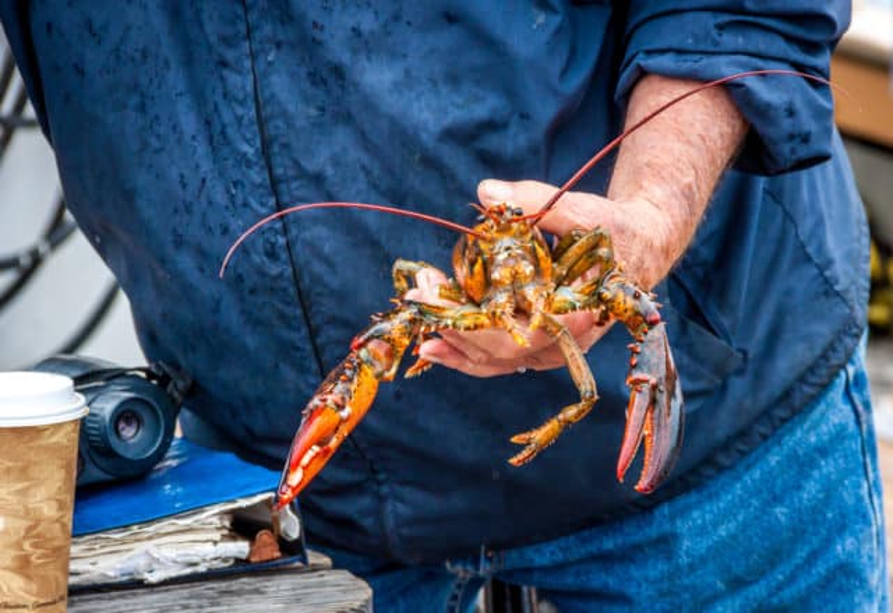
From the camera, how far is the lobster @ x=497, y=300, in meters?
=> It's roughly 1.089 meters from the lens.
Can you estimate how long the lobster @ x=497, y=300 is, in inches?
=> I'd put the lobster @ x=497, y=300 at 14.2 inches.
